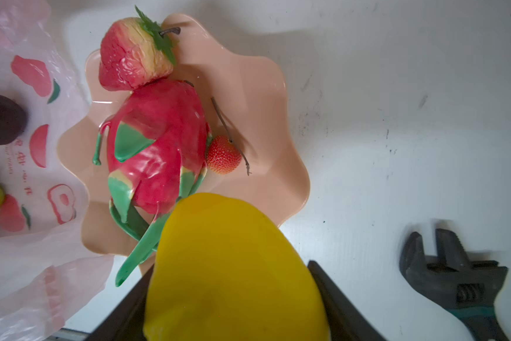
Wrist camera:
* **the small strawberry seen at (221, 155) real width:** 3.6 cm
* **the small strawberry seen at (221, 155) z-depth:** 20.5 cm
